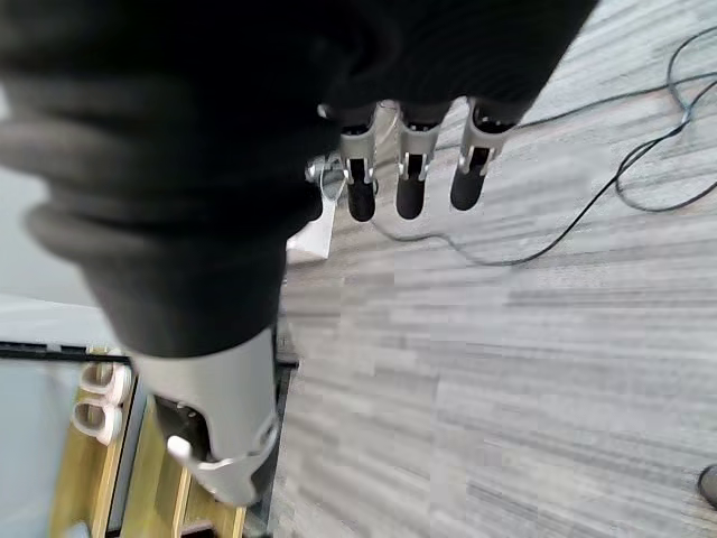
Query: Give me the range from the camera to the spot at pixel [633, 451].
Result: 51.7 cm
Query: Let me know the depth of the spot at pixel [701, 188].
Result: 50.8 cm
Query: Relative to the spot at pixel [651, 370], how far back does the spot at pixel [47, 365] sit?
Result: 41.0 cm
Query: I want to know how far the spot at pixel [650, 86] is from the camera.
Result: 57.8 cm
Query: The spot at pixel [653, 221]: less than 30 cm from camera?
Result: No
